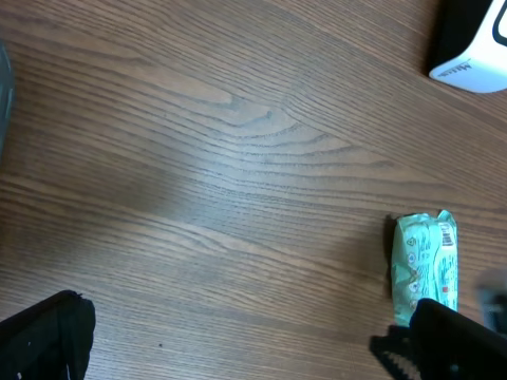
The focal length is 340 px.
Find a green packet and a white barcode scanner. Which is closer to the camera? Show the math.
Green packet: pixel (424, 270), depth ≈ 34.9 cm
White barcode scanner: pixel (499, 33), depth ≈ 29.8 cm
Depths: 29.8 < 34.9
Closer: white barcode scanner
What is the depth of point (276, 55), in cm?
31.4
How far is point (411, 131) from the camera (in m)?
0.36
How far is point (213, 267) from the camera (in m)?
0.32
